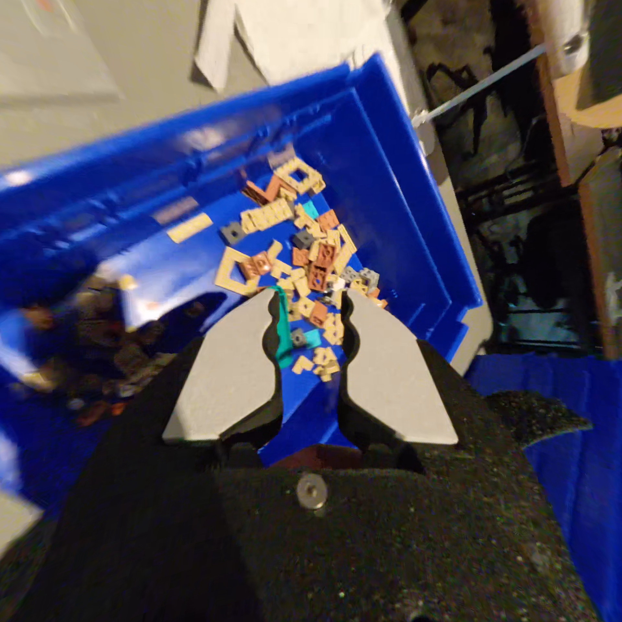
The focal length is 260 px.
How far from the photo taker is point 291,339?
0.759 ft

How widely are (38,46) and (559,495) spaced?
1.713 feet

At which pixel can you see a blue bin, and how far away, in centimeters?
[380, 141], 20.1 centimeters

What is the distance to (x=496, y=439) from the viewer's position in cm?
6.3

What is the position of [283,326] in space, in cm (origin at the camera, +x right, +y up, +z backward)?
(-2.3, -1.3, -22.1)

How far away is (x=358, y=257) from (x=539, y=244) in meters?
1.848

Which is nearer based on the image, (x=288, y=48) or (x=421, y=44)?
(x=288, y=48)

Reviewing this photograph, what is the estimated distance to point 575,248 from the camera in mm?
1200

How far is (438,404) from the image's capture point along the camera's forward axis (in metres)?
0.071

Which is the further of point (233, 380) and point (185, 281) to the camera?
point (185, 281)

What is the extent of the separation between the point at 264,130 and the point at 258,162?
0.125 feet

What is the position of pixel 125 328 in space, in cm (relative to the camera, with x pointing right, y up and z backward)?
(-12.1, -1.2, -17.0)

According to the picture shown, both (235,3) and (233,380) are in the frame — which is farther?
(235,3)

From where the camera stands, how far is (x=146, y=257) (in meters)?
0.179

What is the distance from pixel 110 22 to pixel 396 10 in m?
0.352

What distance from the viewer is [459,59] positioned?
6.588ft

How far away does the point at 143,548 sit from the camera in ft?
0.138

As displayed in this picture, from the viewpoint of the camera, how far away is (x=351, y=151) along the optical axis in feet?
0.715
